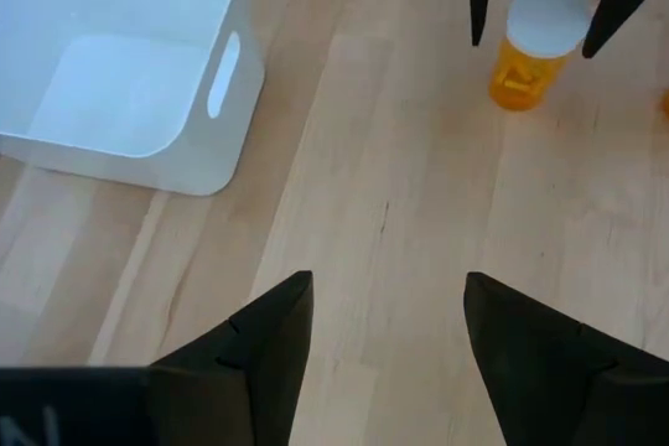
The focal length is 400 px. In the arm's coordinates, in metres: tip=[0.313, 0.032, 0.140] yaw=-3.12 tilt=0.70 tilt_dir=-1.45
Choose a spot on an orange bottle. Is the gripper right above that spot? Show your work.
Orange bottle: pixel (548, 24)
Going straight down, the gripper lands at: (389, 339)
Error right in the image ≈ 0.096 m
Error up in the image ≈ 0.167 m
Image right, in the arm's axes = (cos(yaw), sin(yaw)) = (cos(-3.12), sin(-3.12)) = (-1.000, -0.022)
Image up, in the arm's axes = (-sin(yaw), cos(yaw)) = (0.022, -1.000)
Move = error right × image right + error up × image up = 0.096 × (-1.000, -0.022) + 0.167 × (0.022, -1.000) = (-0.092, -0.169) m
New position = tip + move = (0.313, 0.032) + (-0.092, -0.169) = (0.221, -0.137) m
Length of the move = √((-0.092)² + (-0.169)²) = 0.192 m
Lined up (within 0.02 m)? 0.192 ≥ 0.02, so no
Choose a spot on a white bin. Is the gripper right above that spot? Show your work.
White bin: pixel (107, 92)
Going straight down, the gripper lands at: (389, 339)
Error right in the image ≈ -0.220 m
Error up in the image ≈ 0.193 m
Image right, in the arm's axes = (cos(yaw), sin(yaw)) = (cos(-3.12), sin(-3.12)) = (-1.000, -0.022)
Image up, in the arm's axes = (-sin(yaw), cos(yaw)) = (0.022, -1.000)
Move = error right × image right + error up × image up = -0.220 × (-1.000, -0.022) + 0.193 × (0.022, -1.000) = (0.224, -0.188) m
New position = tip + move = (0.313, 0.032) + (0.224, -0.188) = (0.537, -0.156) m
Length of the move = √(0.224² + (-0.188)²) = 0.292 m
Lined up (within 0.02 m)? 0.292 ≥ 0.02, so no
